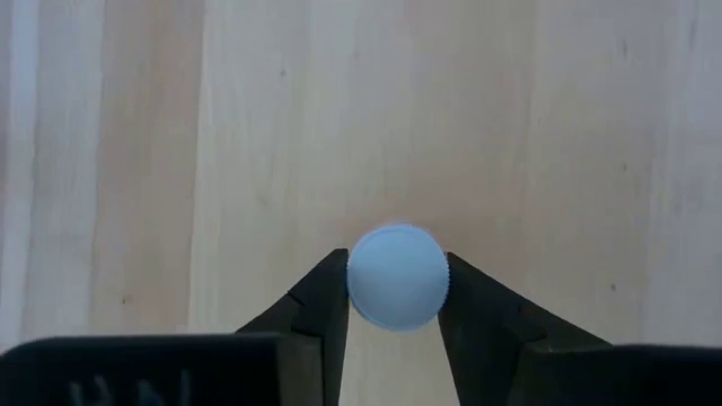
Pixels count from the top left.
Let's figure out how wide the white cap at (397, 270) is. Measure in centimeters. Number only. 2.4
